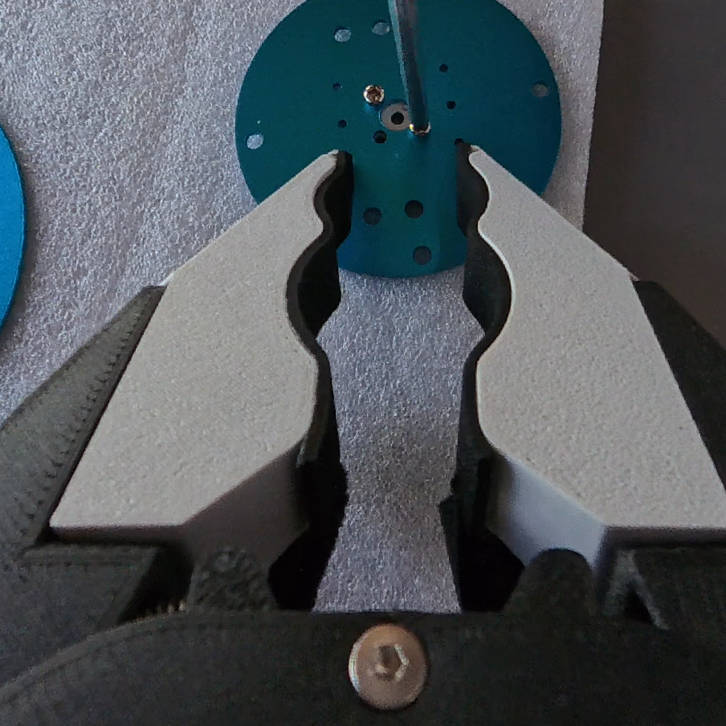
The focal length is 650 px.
How far off is the spot at column 344, row 60 from the spot at column 158, row 259? Give it in inches. Number only.
Answer: 2.6
At what distance from the camera does the spot at column 524, row 132 appear? Give it in inches. Number only.
Answer: 5.7
Measure the spot at column 181, row 272 to the spot at column 172, row 59, straight line. Give it in inches. Number only.
Answer: 3.7
